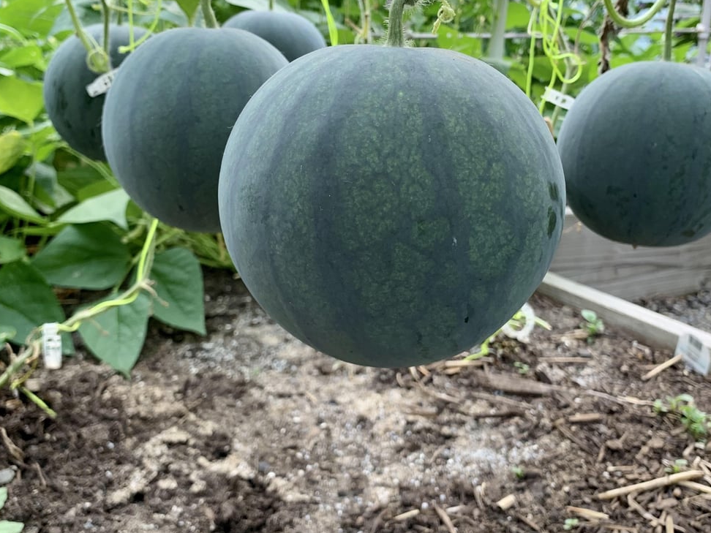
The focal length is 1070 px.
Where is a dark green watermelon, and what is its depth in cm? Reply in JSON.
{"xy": [390, 200], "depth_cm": 56.6}
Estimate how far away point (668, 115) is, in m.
0.829
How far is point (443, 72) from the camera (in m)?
0.585
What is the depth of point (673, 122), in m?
0.827
